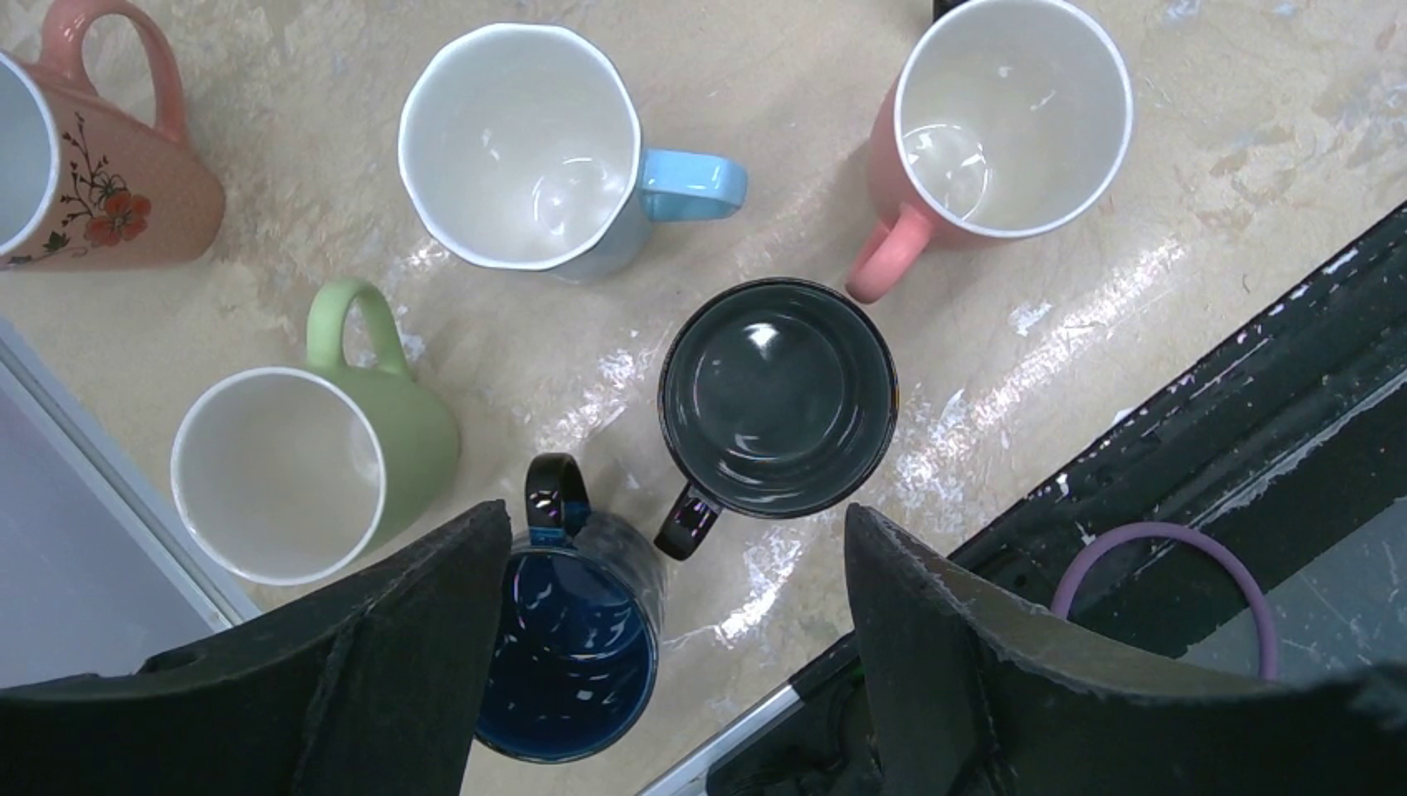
[INFO] the blue handle at <691, 183>_width: 37mm.
[INFO] the blue handle at <691, 183> camera distance: 248mm.
[INFO] shallower of the green mug at <314, 455> and the pink flowered mug at <110, 191>: The pink flowered mug.
[INFO] breadth of the glossy black cup at <778, 382>: 87mm.
[INFO] sensor-to-glossy black cup at <778, 382> distance: 280mm.
